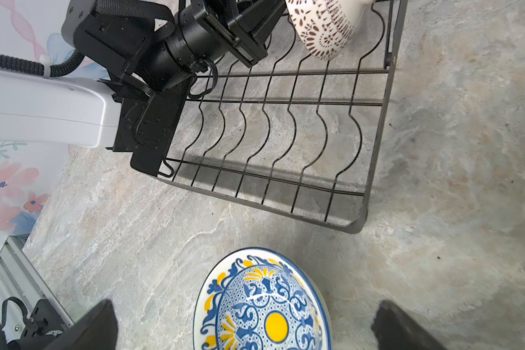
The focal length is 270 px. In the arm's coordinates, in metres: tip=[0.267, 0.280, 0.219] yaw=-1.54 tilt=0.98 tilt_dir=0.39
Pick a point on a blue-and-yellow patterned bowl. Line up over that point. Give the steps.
Blue-and-yellow patterned bowl: at (264, 330)
Going straight down, the gripper lands at: (348, 302)
Gap right in the picture: about -0.076 m
Gap up in the picture: about -0.023 m
Picture right, in the arm's axes = (cos(yaw), sin(yaw)) = (cos(-1.54), sin(-1.54)) = (0.031, -1.000)
Picture up, in the arm's axes = (-sin(yaw), cos(yaw)) = (1.000, 0.031)
Move = gap right * picture right + gap up * picture up = -0.076 * (0.031, -1.000) + (-0.023) * (1.000, 0.031) = (-0.025, 0.075) m
Goal = tip + move = (0.267, 0.280) + (-0.025, 0.075) = (0.242, 0.355) m
Length of the move = sqrt((-0.025)^2 + 0.075^2) = 0.079 m
Already lined up (within 0.02 m)? 0.079 >= 0.02, so no
